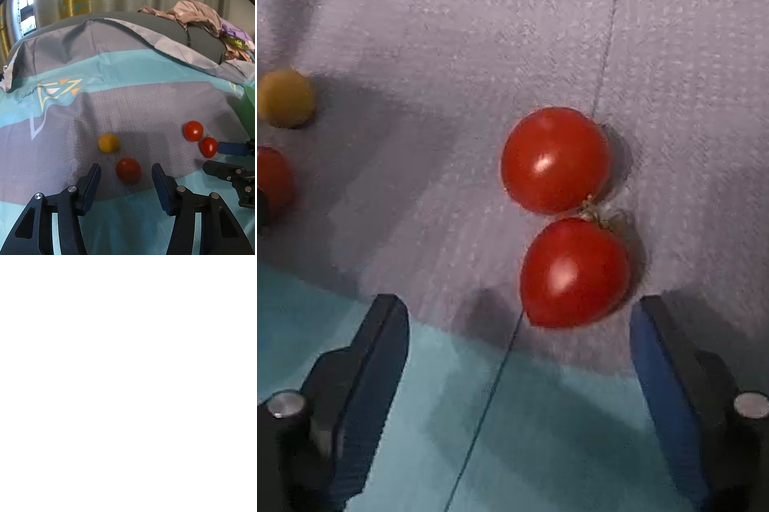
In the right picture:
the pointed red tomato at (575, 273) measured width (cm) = 3
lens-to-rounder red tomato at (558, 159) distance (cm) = 14
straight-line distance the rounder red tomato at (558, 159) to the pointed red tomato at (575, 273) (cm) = 3
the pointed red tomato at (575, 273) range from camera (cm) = 12
